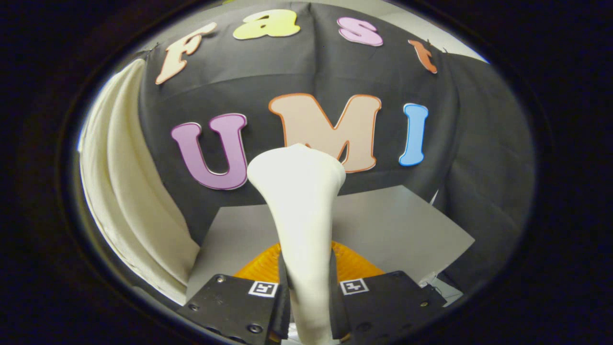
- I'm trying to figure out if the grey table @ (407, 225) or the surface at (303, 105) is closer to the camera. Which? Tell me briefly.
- The grey table @ (407, 225) is nearer the lens.
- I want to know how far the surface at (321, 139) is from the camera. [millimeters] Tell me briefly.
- Looks like 436 mm.
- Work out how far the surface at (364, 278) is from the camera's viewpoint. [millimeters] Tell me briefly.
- It's roughly 66 mm from the lens.
